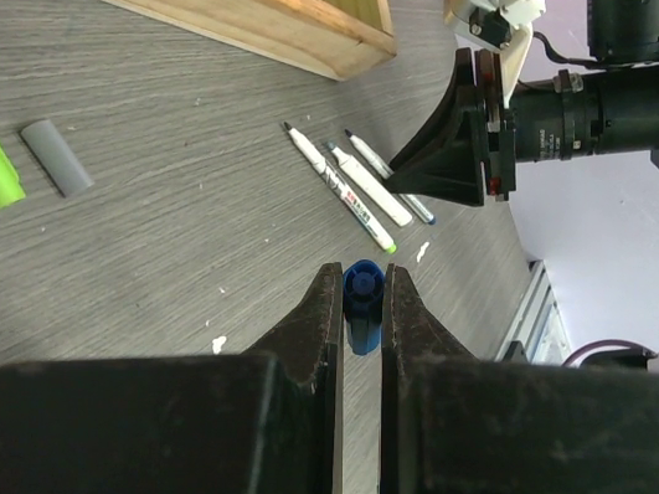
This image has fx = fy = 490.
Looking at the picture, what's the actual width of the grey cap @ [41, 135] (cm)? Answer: 1.2
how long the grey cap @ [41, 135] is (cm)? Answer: 3.0
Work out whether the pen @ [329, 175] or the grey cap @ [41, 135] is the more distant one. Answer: pen
